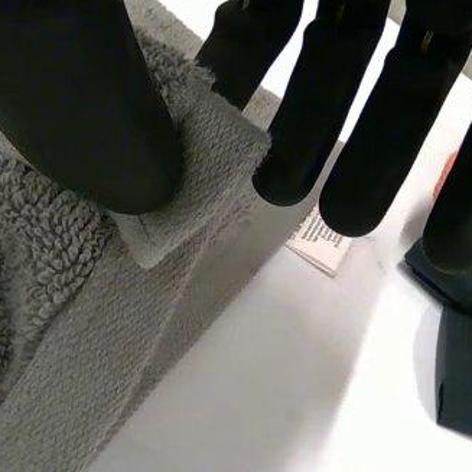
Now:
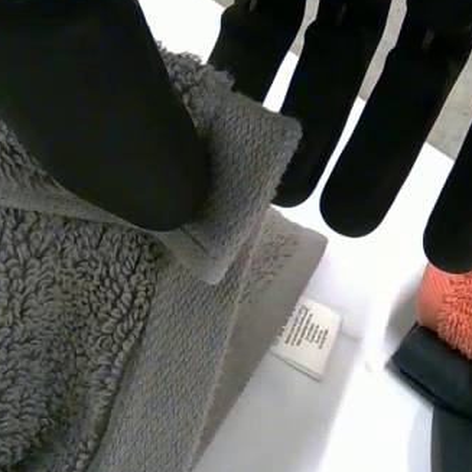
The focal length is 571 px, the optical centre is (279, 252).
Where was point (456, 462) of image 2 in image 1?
[460, 354]
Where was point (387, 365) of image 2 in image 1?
[400, 265]
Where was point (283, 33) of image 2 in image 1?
moved
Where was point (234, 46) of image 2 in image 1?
moved
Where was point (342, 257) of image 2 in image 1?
hidden
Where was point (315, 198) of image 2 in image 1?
hidden
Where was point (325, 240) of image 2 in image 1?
hidden
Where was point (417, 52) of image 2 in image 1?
on the gripper
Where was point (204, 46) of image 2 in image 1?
out of view
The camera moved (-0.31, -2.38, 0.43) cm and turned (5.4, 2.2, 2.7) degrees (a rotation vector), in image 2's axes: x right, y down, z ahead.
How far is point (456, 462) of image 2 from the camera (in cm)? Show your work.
Same point in image 1: (460, 354)
Lens distortion: small
With the camera's turn undone = (460, 354) rotated by (-5.4, -2.2, -2.7) degrees = (446, 401)
Disparity in y = 401 − 462 = -61 px
Pixels from centre = 401 − 252 = 149 px
Depth = (focal length × move down − pixels from centre × move ahead) / disparity = (571 × (-2.38) − 149 × 0.43) / (-61) = (-1358.98 − 64.07) / (-61) = -1423.05 / (-61) = 23.3 cm
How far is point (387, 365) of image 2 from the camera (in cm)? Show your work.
Same point in image 1: (400, 265)
Lens distortion: small
With the camera's turn undone = (400, 265) rotated by (-5.4, -2.2, -2.7) degrees = (380, 314)
Disparity in y = 314 − 365 = -51 px
Pixels from centre = 314 − 252 = 62 px
Depth = (focal length × move down − pixels from centre × move ahead) / disparity = (571 × (-2.38) − 62 × 0.43) / (-51) = (-1358.98 − 26.66) / (-51) = -1385.64 / (-51) = 27.2 cm
